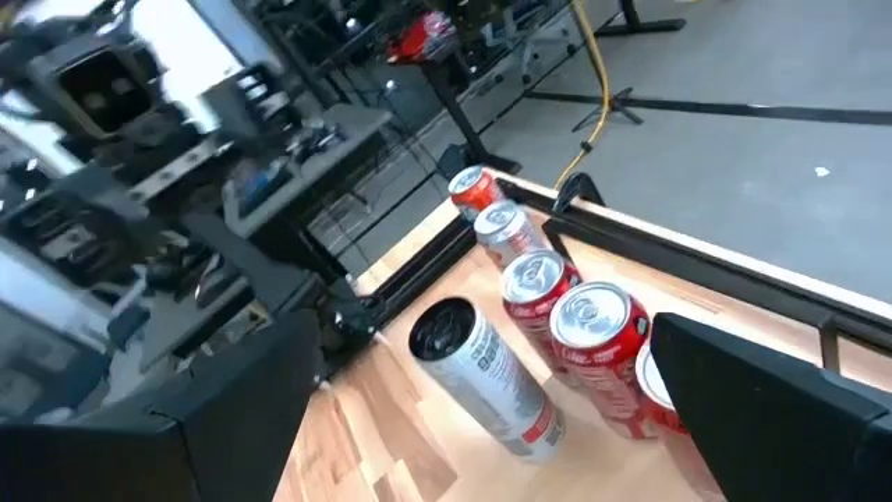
Quick question: up or down in the image to get the gripper away from the tall can at <463, 354>?
Up.
To line up with the gripper, should the red can at <540, 276> travel right or left across the picture?
Left.
which way does the tall can at <463, 354> move in the image to get to the red can at <540, 276>, up or down?
Up.
The black lid at <443, 325> needs to end up where the red can at <540, 276> is; how far left/right, up/down and forward/back should it go by the camera's axes?
Right: 0.073 m, up: 0.032 m and forward: 0.031 m.
